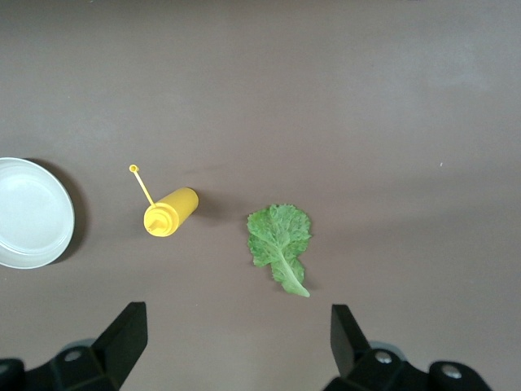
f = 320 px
Is it accurate to tell a viewer of this photo that the yellow squeeze bottle @ <167, 213> sits on the right side of the leaf?
no
If the yellow squeeze bottle @ <167, 213> slid steadily leftward across the picture while the leaf stayed put, would their side-to-side gap shrink at first?
no
